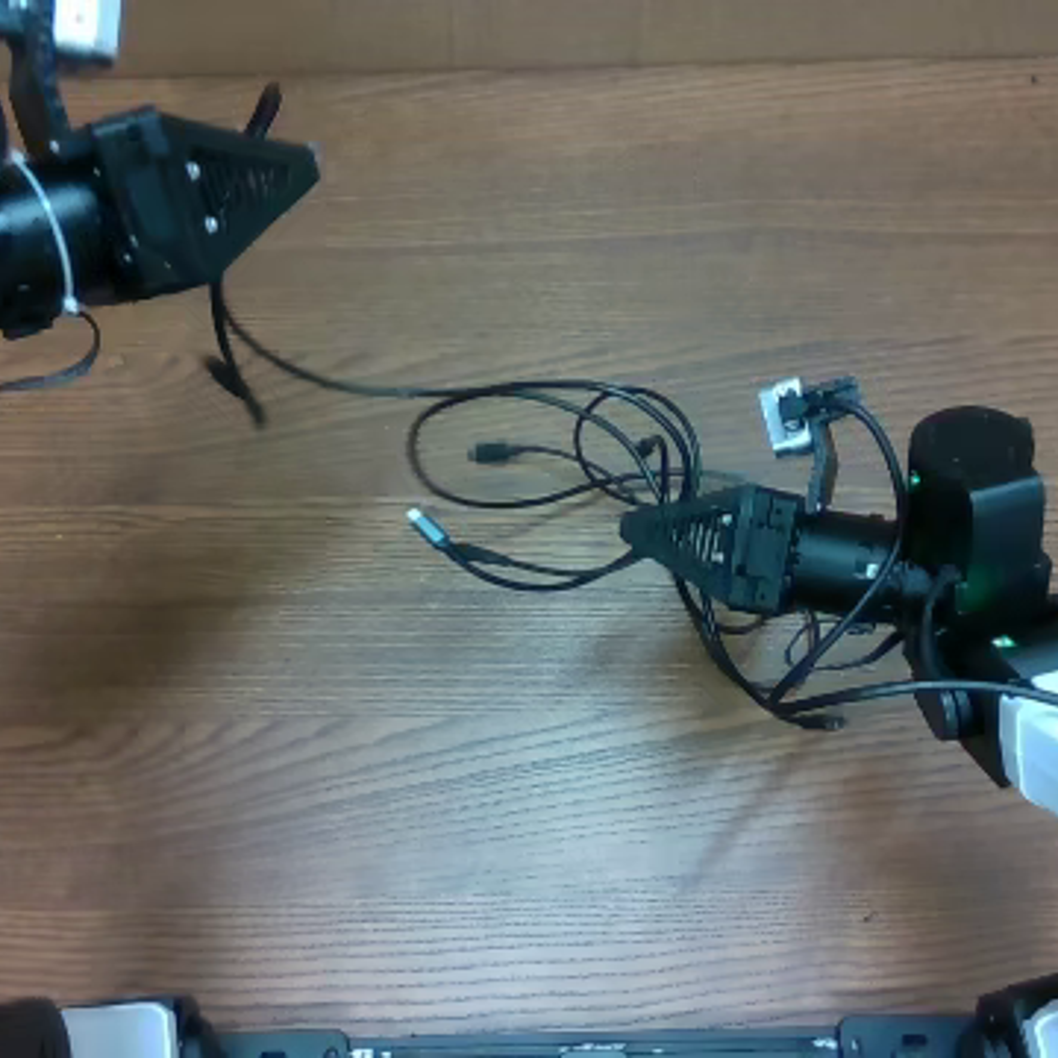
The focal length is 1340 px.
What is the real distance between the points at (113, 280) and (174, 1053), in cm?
39.1
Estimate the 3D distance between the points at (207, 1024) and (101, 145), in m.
0.460
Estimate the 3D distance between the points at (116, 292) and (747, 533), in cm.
35.6
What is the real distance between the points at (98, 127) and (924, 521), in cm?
41.7
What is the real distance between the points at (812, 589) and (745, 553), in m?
0.041
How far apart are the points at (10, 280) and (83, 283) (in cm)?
2.9
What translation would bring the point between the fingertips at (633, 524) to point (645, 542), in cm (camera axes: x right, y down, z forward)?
0.6, 1.0, -0.8
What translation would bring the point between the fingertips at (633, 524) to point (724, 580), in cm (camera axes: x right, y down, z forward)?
4.6, 3.1, -4.1
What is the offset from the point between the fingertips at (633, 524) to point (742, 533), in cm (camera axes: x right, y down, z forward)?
5.5, 0.5, -4.7
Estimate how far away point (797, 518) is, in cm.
70.6
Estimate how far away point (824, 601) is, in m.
0.716
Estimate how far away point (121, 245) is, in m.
0.508
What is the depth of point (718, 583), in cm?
73.6
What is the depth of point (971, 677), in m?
0.631
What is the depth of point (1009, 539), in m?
0.632
